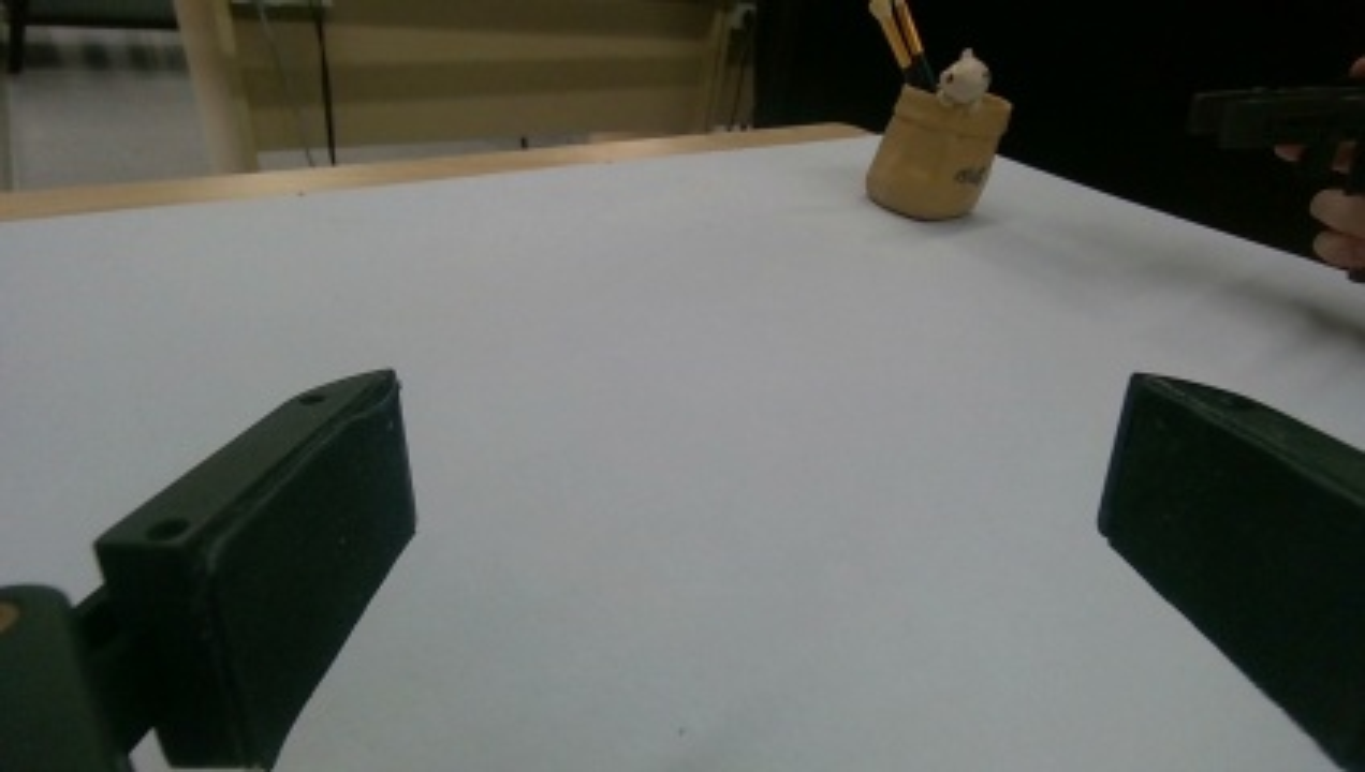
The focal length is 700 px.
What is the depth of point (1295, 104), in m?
0.366
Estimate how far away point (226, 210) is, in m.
0.341
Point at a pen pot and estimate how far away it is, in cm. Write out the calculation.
Location: (941, 139)
Opposite edges: (886, 132), (989, 170)
Size in the image = sqrt((989 - 886)^2 + (170 - 132)^2) = 110 px
Real size: about 7.4 cm
Distance = focal length * real size / size in the image = 700 * 7.4 / 110 = 47.1 cm
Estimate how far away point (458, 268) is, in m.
0.326
